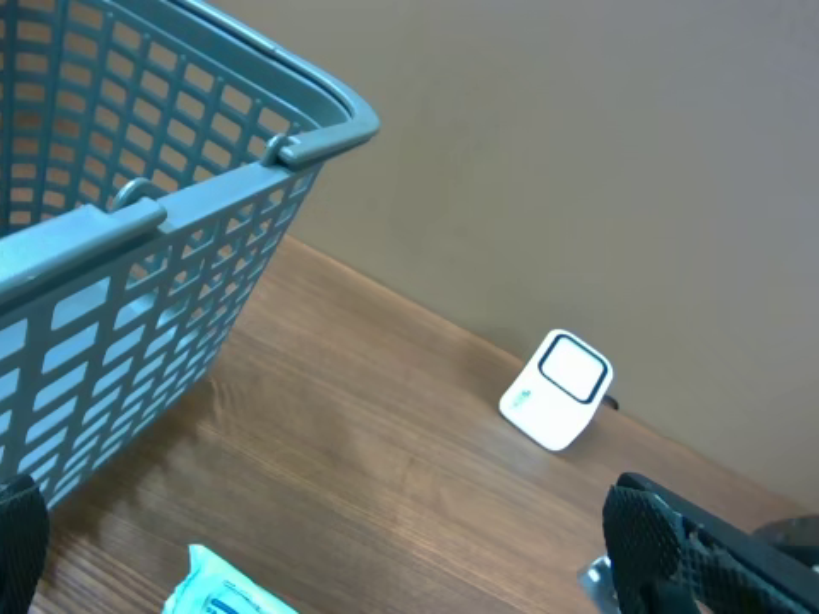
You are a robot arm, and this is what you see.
1. Is the gripper more to the left than the pale teal packet is?
No.
2. By how much should the gripper move forward to bring its tips level with the pale teal packet? I need it in centimeters.
16.2 cm.
